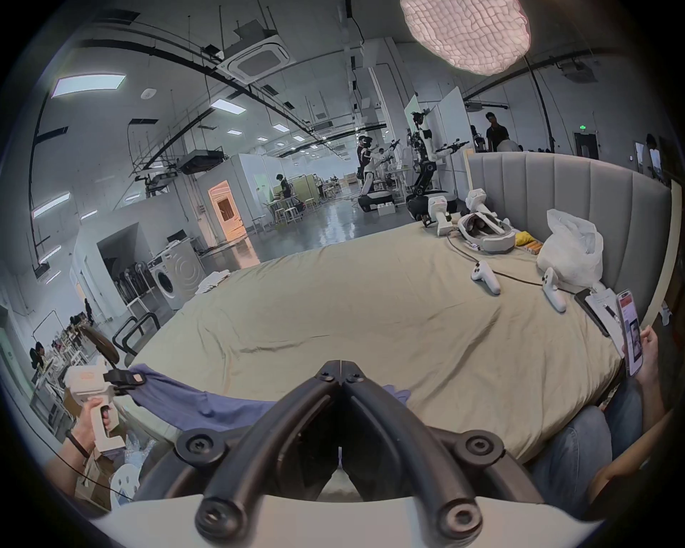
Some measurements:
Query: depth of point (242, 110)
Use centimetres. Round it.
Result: It's 345 centimetres away.
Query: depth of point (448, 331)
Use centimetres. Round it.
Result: It's 42 centimetres away.
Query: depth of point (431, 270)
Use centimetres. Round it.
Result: It's 66 centimetres away.
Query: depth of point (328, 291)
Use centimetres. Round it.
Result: It's 74 centimetres away.
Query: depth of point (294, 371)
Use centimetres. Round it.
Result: It's 44 centimetres away.
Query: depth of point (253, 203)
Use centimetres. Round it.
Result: It's 645 centimetres away.
